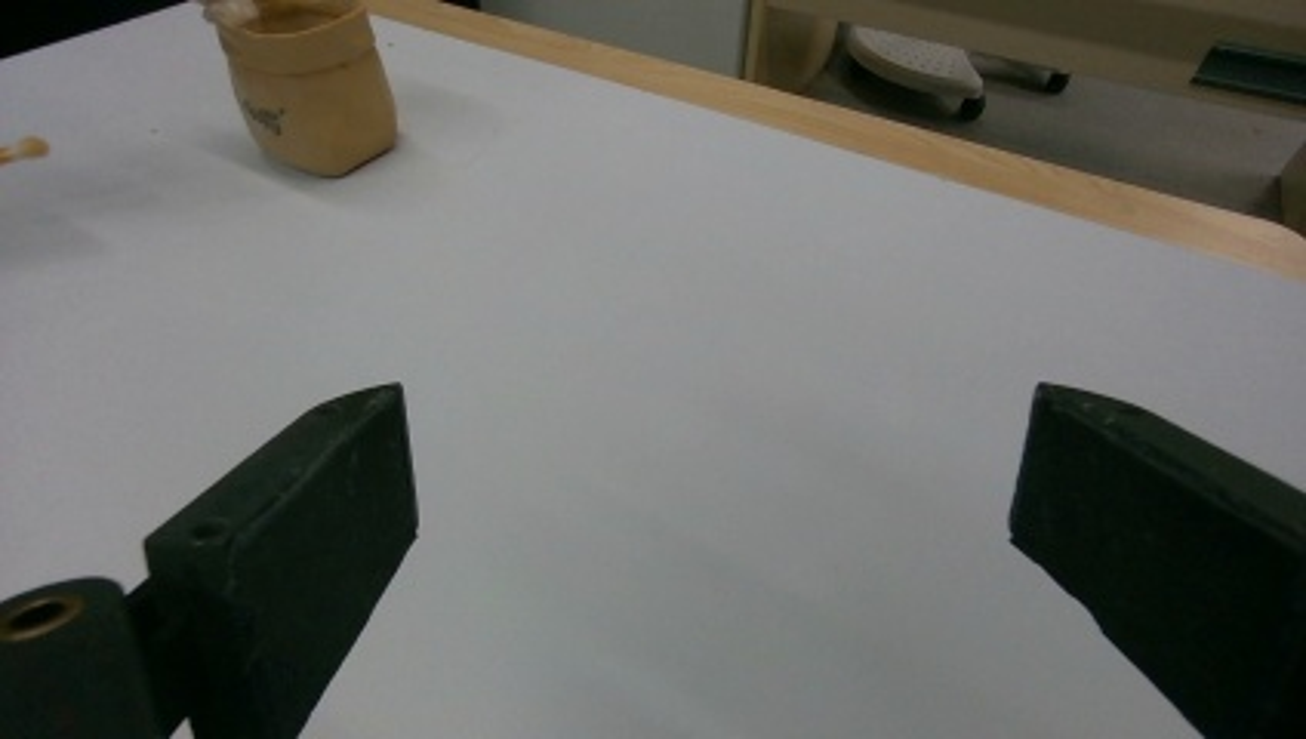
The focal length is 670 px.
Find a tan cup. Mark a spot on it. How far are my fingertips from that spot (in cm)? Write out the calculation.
Where the fingertips would meet: pixel (704, 408), depth ≈ 11.2 cm
Tan cup: pixel (315, 100), depth ≈ 34.0 cm
Forward = object depth − fingertip depth = 34.0 − 11.2 = 22.8 cm
Right of the fingertips ≈ -18.1 cm
Down from the fingertips ≈ -14.4 cm
Total distance = √(forward² + right² + down²) = √(22.8² + (-18.1)² + (-14.4)²) = 32.5 cm
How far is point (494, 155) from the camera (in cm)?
38.7
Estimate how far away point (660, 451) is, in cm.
24.3
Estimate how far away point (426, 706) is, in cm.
18.3
